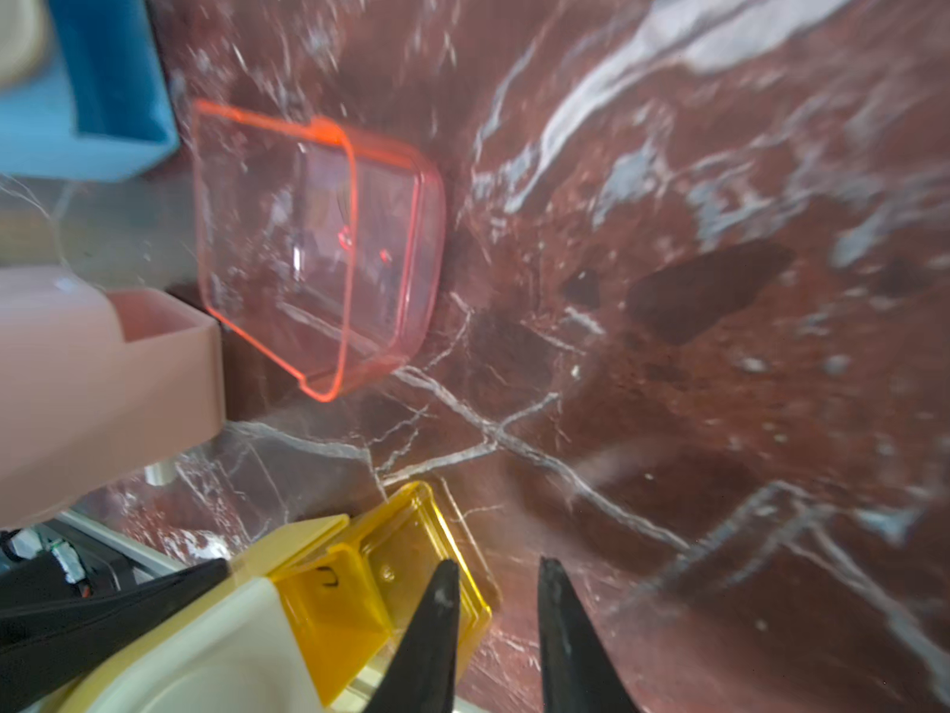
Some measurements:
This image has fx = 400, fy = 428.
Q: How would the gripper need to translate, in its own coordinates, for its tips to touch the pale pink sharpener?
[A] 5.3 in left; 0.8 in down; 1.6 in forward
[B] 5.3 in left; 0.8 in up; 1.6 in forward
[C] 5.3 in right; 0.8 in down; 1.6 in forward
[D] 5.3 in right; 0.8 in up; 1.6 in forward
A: [B] 5.3 in left; 0.8 in up; 1.6 in forward
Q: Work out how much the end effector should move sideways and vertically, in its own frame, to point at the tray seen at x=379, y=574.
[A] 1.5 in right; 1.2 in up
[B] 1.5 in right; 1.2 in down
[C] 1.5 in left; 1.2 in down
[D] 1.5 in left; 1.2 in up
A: [C] 1.5 in left; 1.2 in down
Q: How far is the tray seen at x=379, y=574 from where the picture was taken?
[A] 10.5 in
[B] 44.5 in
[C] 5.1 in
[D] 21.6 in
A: [C] 5.1 in
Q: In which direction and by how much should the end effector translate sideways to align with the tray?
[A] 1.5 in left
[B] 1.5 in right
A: [A] 1.5 in left
